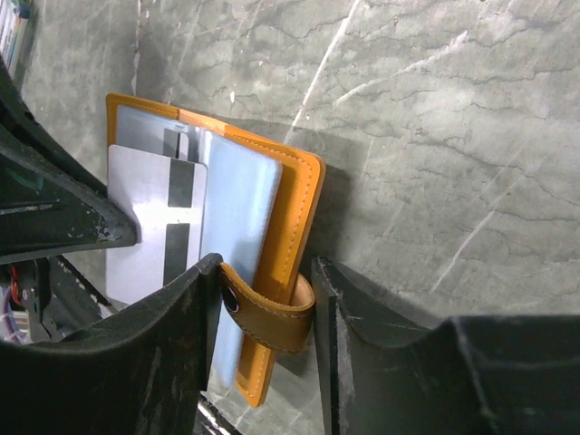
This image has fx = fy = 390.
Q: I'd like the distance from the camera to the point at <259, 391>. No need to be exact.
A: 16 cm
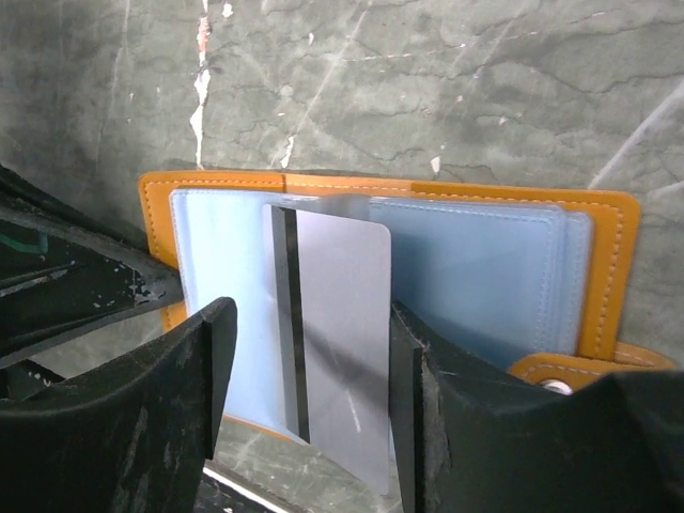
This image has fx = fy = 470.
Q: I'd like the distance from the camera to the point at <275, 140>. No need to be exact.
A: 15 cm
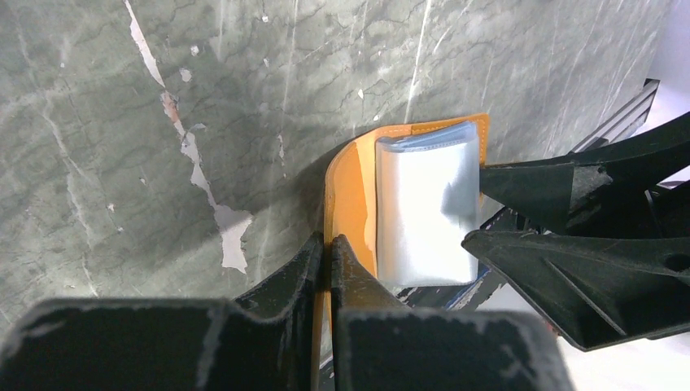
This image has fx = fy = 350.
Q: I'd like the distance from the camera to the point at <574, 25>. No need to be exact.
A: 29 cm
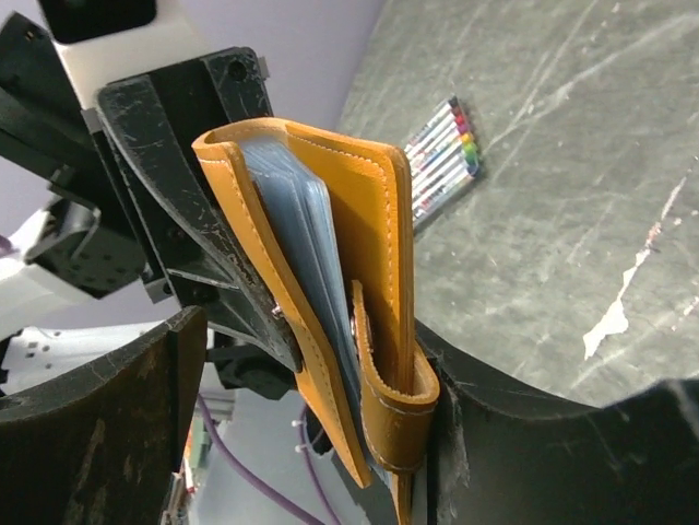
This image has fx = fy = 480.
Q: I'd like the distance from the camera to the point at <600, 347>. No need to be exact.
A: 29 cm
